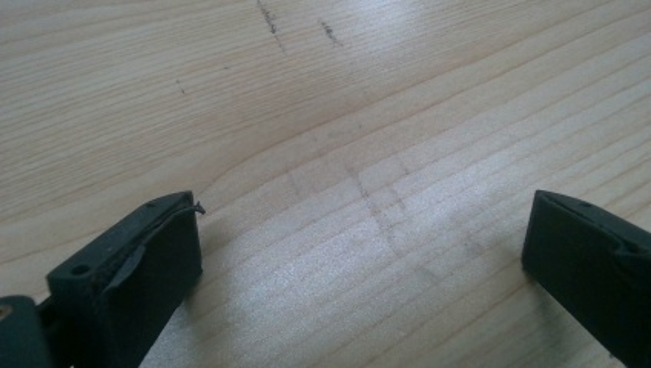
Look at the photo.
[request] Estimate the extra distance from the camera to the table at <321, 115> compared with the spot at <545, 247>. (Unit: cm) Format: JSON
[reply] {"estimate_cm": 4.5}
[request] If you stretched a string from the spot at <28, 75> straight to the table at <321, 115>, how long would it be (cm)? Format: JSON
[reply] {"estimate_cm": 11.9}
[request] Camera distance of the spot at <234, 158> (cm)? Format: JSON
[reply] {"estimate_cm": 11.4}
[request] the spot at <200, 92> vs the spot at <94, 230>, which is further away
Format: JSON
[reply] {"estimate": "spot at <200, 92>"}
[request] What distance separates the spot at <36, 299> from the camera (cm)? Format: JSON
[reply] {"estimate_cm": 9.5}
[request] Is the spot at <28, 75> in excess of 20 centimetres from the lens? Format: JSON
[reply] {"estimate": false}
